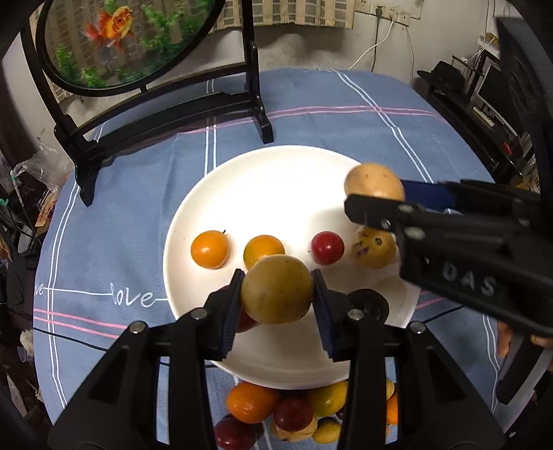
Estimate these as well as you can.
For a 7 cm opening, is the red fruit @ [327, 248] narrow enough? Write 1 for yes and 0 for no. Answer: 1
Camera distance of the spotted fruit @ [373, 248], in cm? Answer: 17.8 cm from the camera.
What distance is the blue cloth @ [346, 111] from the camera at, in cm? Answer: Depth: 32.9 cm.
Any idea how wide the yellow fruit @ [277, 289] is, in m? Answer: roughly 0.035 m
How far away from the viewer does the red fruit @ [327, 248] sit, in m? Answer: That's 0.186 m.
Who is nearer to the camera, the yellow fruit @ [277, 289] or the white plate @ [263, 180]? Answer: The yellow fruit is closer.
